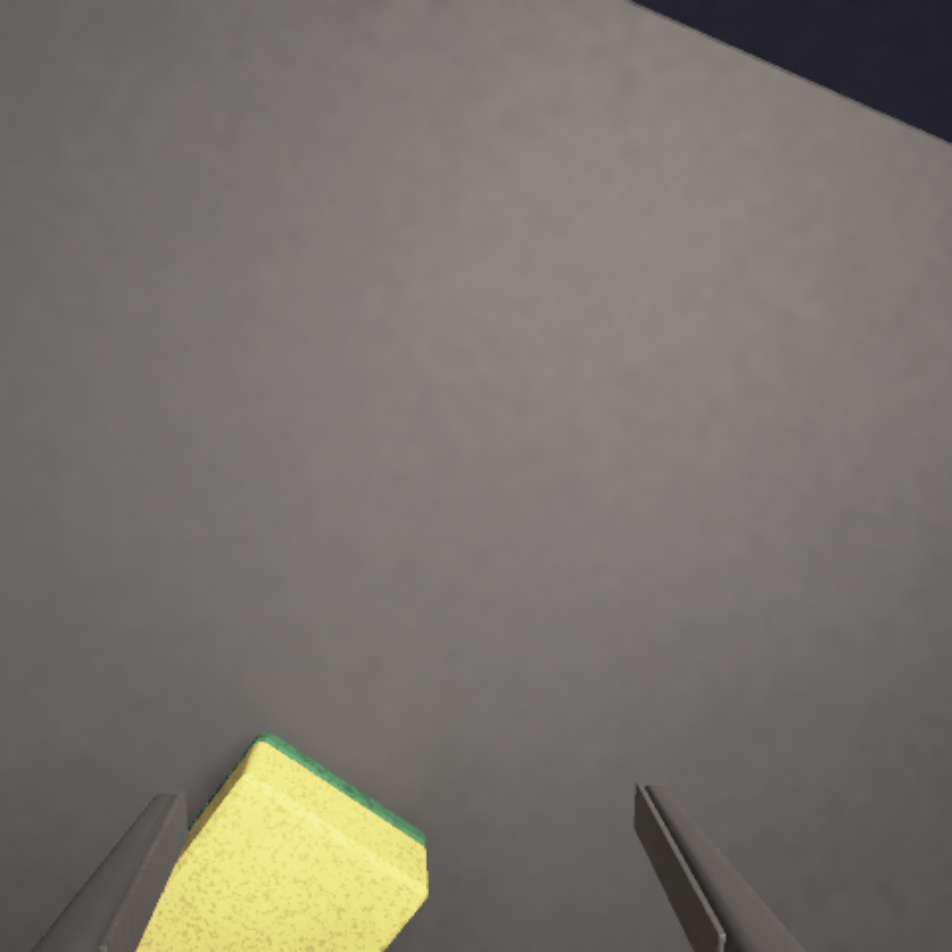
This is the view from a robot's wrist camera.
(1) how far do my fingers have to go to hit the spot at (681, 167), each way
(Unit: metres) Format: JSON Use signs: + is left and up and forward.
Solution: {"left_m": -0.085, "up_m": 0.151, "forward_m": 0.094}
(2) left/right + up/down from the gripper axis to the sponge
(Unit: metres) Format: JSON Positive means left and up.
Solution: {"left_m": 0.037, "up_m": -0.064}
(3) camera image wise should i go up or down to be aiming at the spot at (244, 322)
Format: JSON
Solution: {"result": "up"}
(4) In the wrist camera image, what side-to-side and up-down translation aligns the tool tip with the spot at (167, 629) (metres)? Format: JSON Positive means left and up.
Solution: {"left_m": 0.082, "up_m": 0.002}
